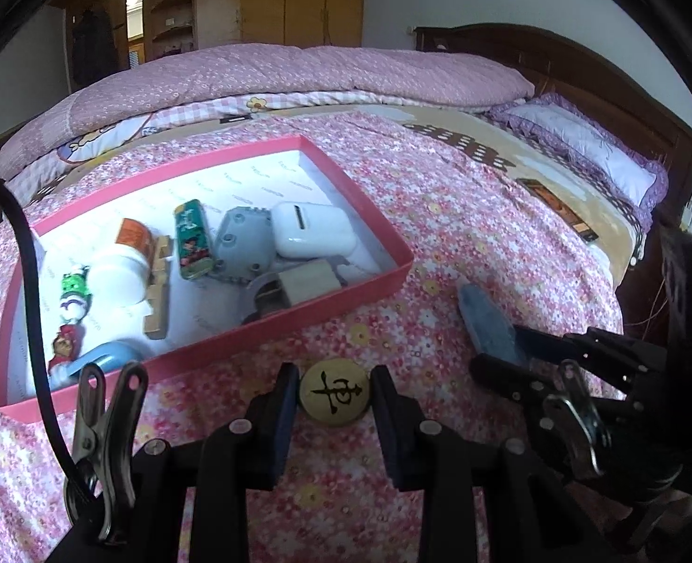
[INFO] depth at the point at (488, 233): 10 inches
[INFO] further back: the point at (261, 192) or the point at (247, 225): the point at (261, 192)
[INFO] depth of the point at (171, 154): 12 inches
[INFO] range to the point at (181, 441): 4 inches
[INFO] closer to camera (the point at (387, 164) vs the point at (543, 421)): the point at (543, 421)
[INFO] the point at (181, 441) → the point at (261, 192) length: 8 inches
